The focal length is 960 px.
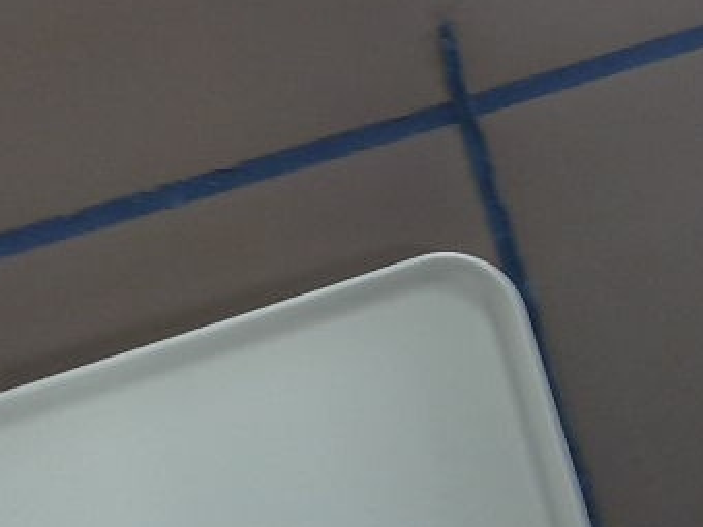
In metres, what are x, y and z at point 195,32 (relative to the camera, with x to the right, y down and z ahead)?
(-0.064, -0.095, 0.389)

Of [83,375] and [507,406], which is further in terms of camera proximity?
[507,406]

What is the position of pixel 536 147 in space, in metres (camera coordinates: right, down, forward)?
(0.080, -0.050, 0.410)

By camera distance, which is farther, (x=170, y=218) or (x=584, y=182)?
(x=584, y=182)

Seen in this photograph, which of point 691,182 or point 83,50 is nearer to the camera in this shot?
point 83,50

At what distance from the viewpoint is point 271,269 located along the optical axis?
15.32 inches

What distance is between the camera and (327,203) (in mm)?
394

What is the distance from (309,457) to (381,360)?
48mm

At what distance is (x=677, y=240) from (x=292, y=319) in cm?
17.2

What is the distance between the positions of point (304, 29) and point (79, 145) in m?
0.103

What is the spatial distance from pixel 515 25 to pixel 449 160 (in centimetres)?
6.7

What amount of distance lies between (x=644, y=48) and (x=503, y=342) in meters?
0.146

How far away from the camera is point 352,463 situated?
38.9 centimetres

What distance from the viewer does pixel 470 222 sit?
1.324 ft

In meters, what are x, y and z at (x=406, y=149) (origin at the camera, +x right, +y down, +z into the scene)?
(0.023, -0.048, 0.401)

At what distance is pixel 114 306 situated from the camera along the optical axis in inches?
14.92

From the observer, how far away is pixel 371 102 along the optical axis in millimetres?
399

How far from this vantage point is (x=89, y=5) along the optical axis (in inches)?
15.08

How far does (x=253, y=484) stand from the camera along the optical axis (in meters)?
0.383

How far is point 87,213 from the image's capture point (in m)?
0.379

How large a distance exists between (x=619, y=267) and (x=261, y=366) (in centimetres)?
15.8
